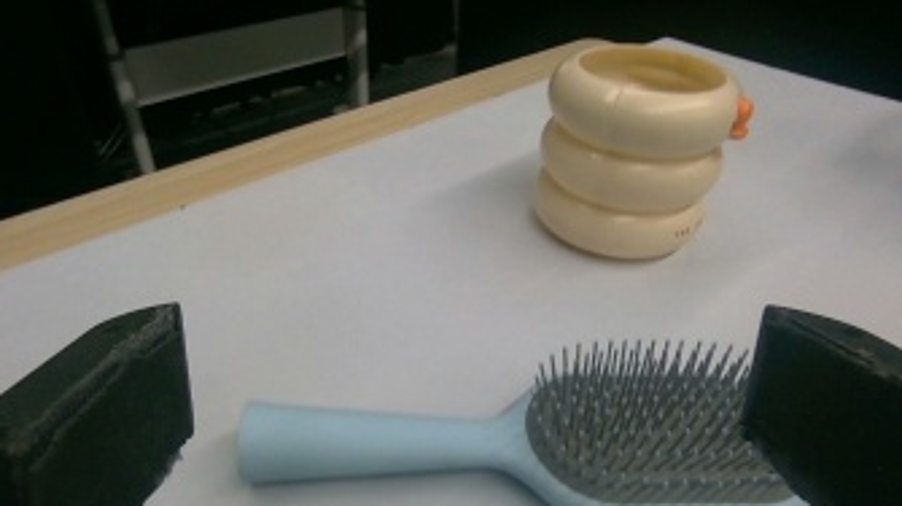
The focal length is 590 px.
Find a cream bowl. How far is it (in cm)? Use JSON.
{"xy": [642, 98], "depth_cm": 29.0}
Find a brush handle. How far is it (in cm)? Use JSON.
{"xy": [305, 442], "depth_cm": 21.9}
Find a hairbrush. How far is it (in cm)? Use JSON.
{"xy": [617, 440], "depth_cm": 21.6}
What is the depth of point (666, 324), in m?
0.31
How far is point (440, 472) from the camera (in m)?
0.23
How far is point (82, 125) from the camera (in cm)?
128.9
